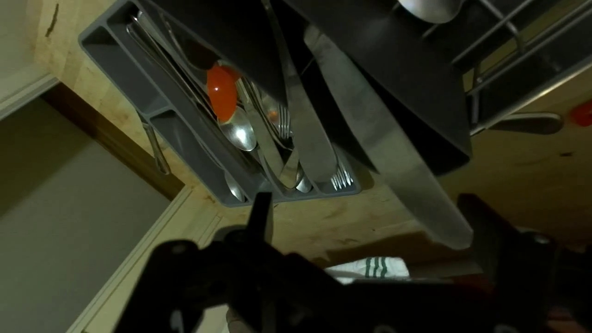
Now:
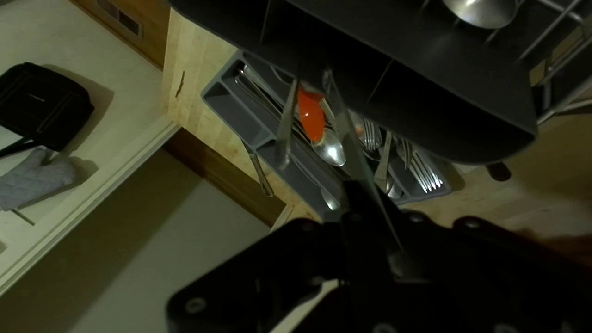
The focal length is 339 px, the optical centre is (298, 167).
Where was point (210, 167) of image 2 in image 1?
[102, 127]
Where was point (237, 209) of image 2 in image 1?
[134, 178]
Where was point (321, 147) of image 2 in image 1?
[228, 127]
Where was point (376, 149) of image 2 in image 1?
[290, 137]
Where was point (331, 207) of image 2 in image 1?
[234, 194]
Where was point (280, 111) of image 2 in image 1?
[183, 78]
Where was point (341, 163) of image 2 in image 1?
[250, 148]
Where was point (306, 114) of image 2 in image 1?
[215, 88]
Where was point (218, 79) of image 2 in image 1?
[102, 23]
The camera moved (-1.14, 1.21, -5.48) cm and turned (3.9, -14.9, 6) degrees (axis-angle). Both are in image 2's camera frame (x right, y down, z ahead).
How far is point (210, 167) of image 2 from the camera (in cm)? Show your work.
Match in image 1: (102, 127)
Lens distortion: small
Without the rotation = (102, 127) rotated by (-3.9, 14.9, -6) degrees = (205, 167)
Parallax in x = 205 − 210 = -5 px, too small to triangulate
Estimated depth ≈ 289.7 cm
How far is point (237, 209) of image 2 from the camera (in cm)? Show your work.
Match in image 1: (134, 178)
Lens distortion: small
Without the rotation = (134, 178) rotated by (-3.9, 14.9, -6) degrees = (235, 211)
Parallax in x = 235 − 237 = -2 px, too small to triangulate
Estimated depth ≈ 304.9 cm
